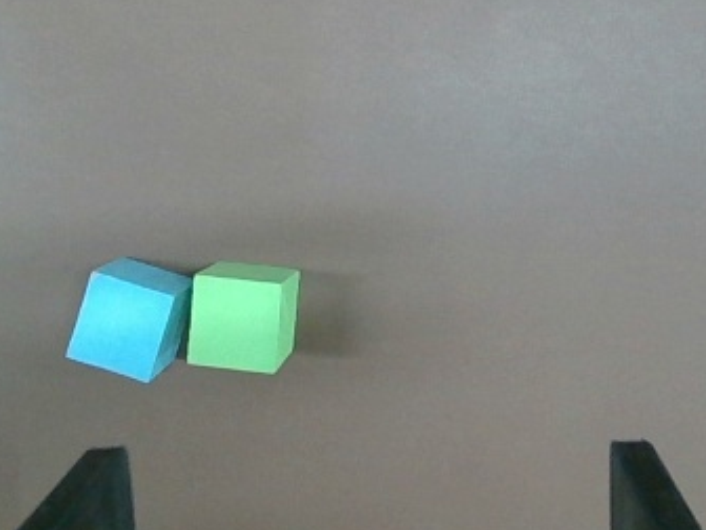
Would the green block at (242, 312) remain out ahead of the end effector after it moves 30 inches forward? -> nope
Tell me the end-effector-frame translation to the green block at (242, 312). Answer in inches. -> left 4.2, then down 3.3, then forward 14.4
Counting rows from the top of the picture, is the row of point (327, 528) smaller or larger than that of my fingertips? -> larger
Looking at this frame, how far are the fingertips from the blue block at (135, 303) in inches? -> 16.5
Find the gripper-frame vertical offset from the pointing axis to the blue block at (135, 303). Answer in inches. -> down 3.1
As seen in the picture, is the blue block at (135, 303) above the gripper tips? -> yep
